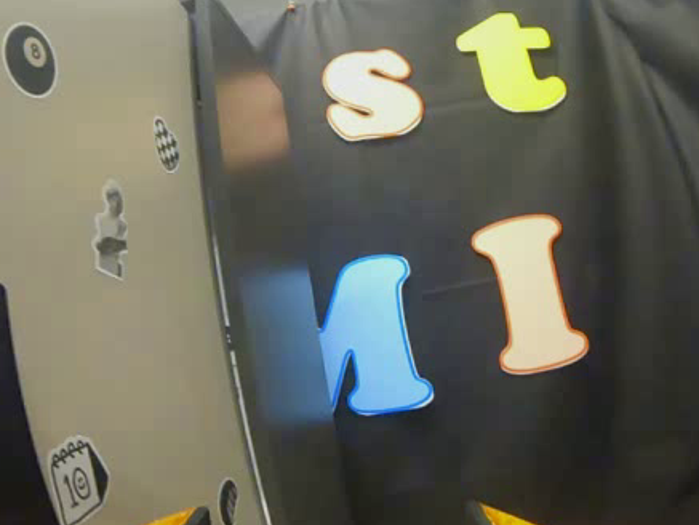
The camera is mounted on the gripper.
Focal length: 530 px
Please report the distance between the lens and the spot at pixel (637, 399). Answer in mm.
753mm
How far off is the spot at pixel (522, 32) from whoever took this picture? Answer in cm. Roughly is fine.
94cm
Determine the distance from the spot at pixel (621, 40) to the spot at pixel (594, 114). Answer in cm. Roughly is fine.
21cm
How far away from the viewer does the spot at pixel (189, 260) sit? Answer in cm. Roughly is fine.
36cm
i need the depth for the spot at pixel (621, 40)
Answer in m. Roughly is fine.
0.85m
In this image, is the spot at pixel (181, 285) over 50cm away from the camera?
no
